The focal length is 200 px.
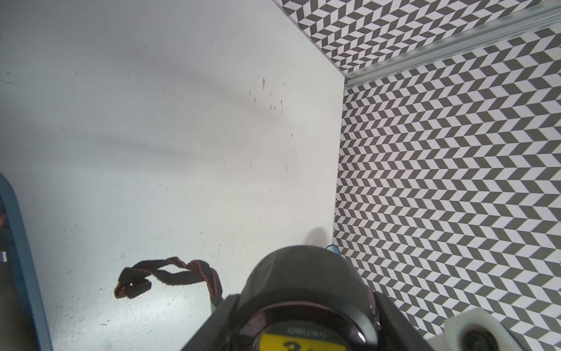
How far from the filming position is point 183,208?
12.14 inches

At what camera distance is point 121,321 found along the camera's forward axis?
25.6 cm

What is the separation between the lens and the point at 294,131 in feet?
1.66

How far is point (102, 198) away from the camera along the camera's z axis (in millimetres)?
238

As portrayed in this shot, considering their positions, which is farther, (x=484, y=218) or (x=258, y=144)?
(x=484, y=218)

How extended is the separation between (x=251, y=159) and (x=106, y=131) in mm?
218

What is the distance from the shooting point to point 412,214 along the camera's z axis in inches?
22.81

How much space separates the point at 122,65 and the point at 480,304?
2.698 ft

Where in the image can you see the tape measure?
(302, 303)

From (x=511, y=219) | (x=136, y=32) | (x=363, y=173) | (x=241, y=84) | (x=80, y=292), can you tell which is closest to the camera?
(x=80, y=292)

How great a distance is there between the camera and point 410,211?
584 mm

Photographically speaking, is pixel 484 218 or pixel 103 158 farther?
pixel 484 218

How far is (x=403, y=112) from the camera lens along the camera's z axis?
598 millimetres

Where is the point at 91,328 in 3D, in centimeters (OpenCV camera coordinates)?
(-24.4, 16.0, 23.6)

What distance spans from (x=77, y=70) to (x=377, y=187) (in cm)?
67.9

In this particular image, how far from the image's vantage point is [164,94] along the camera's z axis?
283mm

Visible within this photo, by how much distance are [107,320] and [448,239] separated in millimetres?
704

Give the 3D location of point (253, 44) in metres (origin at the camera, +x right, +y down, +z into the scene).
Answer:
(-0.081, -0.266, 0.398)
